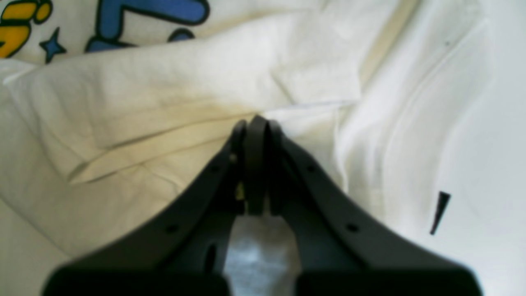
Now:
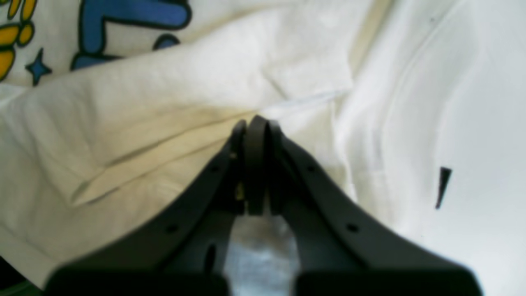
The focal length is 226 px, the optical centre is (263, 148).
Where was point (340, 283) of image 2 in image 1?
on the gripper
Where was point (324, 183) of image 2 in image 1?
on the gripper
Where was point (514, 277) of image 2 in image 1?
out of view
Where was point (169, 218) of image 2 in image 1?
on the gripper
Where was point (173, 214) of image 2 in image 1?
on the gripper
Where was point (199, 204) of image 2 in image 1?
on the gripper
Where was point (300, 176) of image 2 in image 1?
on the gripper
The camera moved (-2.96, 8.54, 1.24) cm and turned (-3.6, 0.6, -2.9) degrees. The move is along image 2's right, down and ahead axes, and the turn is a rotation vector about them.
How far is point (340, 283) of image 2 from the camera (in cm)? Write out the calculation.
Match in image 1: it moves with the camera, so can't triangulate
Estimated depth ≈ 4.0 cm
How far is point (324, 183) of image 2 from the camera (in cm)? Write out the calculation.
Match in image 1: it moves with the camera, so can't triangulate
Estimated depth ≈ 7.8 cm
